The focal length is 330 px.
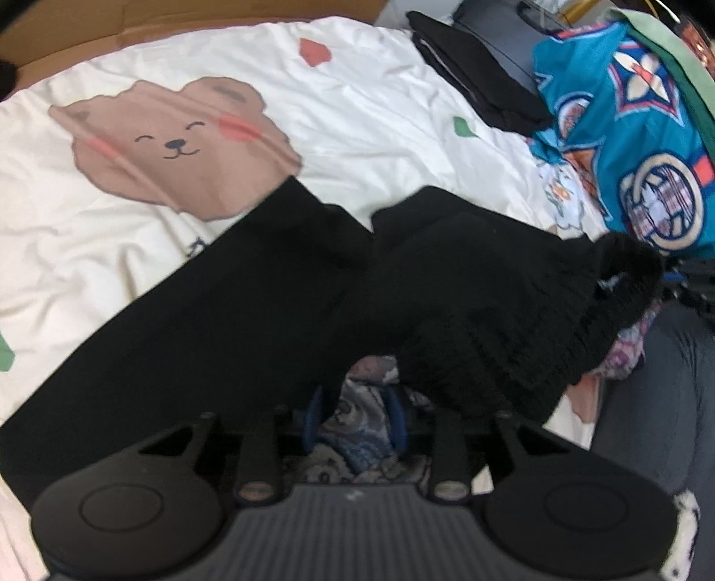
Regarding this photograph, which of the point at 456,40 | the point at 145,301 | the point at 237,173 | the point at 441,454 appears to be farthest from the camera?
the point at 456,40

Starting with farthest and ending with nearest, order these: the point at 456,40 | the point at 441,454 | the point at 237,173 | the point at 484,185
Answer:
the point at 456,40, the point at 484,185, the point at 237,173, the point at 441,454

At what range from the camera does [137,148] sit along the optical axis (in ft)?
0.61

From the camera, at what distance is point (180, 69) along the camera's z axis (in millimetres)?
229

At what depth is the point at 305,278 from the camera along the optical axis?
19.7cm

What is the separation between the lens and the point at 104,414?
127mm

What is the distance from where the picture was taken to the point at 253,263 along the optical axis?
7.37 inches

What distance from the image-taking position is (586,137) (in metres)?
0.47

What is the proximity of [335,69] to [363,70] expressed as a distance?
0.04m

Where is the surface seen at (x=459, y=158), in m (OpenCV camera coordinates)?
(0.124, -0.184, 0.346)

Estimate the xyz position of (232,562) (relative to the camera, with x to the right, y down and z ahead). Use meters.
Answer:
(-0.020, 0.040, 0.039)

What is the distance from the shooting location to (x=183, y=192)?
0.19 meters

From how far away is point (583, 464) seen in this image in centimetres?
5.6

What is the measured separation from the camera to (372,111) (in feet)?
1.01

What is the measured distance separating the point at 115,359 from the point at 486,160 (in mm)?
438

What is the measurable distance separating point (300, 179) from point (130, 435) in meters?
0.21

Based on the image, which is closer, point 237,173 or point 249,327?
point 249,327

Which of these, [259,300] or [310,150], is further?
[310,150]

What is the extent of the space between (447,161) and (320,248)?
206mm

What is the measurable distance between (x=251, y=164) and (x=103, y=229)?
0.389 feet

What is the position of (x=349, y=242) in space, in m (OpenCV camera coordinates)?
(-0.004, -0.046, 0.211)

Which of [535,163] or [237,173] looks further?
[535,163]

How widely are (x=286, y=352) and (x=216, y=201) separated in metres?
0.11
